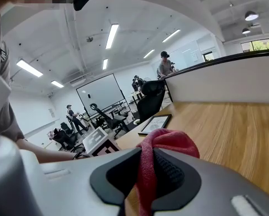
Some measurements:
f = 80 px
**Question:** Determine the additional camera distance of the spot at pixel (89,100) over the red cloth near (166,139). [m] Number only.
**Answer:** 2.31

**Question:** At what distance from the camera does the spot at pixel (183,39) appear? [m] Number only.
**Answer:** 3.52

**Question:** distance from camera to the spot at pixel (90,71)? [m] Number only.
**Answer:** 4.92

